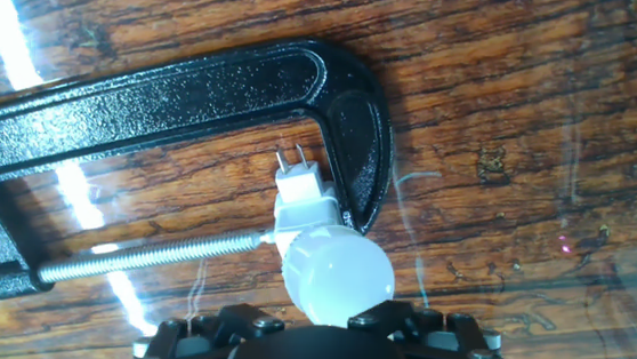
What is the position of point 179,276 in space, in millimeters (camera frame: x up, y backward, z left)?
(-72, -392, 104)

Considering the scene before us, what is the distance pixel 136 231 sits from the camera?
1.210 feet

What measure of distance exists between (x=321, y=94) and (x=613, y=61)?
0.546 ft

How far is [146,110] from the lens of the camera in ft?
0.992

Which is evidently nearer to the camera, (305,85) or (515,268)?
(305,85)

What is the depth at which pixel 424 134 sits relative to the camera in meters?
0.319

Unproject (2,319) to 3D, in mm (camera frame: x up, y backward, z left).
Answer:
(-112, -424, 254)

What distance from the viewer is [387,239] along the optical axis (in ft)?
1.204

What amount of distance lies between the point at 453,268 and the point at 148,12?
0.872ft

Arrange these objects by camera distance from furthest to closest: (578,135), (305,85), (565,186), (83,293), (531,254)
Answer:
(83,293) > (531,254) > (565,186) > (578,135) > (305,85)

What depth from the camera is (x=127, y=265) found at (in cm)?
35.8

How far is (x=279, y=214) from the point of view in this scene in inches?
12.78

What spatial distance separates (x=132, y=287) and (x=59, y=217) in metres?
0.077

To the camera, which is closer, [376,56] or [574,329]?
[376,56]

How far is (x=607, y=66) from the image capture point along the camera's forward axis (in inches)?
11.46

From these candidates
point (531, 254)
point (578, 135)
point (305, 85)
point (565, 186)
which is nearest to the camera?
point (305, 85)

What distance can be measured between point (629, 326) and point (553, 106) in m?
0.216

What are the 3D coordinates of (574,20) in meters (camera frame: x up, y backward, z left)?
(0.086, -0.277, -0.139)

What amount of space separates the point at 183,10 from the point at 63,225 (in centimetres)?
18.4

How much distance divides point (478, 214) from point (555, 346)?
0.157 meters

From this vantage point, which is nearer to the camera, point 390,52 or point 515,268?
point 390,52

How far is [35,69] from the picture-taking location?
0.994 feet

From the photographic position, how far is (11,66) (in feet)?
0.992
